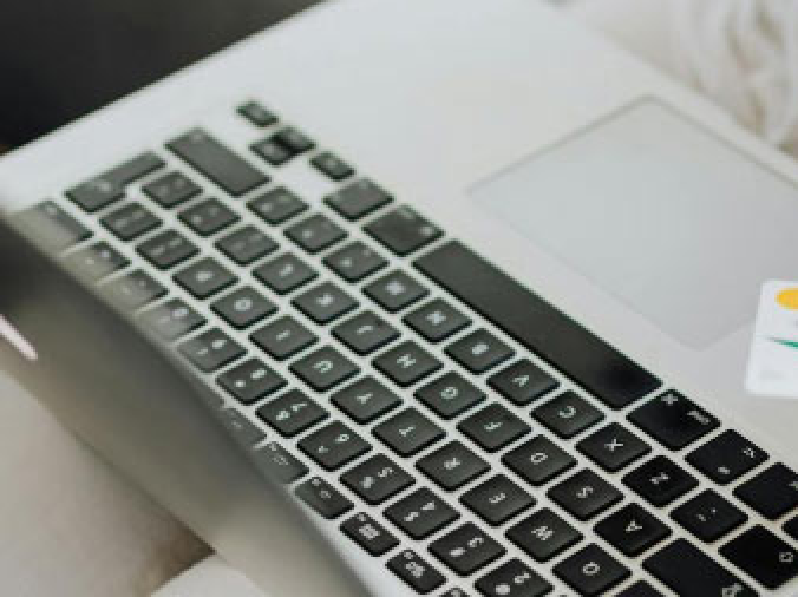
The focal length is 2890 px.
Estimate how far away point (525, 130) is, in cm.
93.1
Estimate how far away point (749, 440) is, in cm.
82.5
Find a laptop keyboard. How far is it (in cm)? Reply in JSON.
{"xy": [445, 414], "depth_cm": 83.7}
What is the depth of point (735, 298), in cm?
87.1
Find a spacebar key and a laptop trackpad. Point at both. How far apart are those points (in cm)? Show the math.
Spacebar key: at (539, 326), depth ≈ 85.9 cm
Laptop trackpad: at (671, 218), depth ≈ 90.2 cm
Gap across the image ≈ 5.5 cm
Depth gap = 90.2 − 85.9 = 4.3 cm
Total distance = √(gap across the image² + depth gap²) = √(5.5² + 4.3²) = 7.0 cm
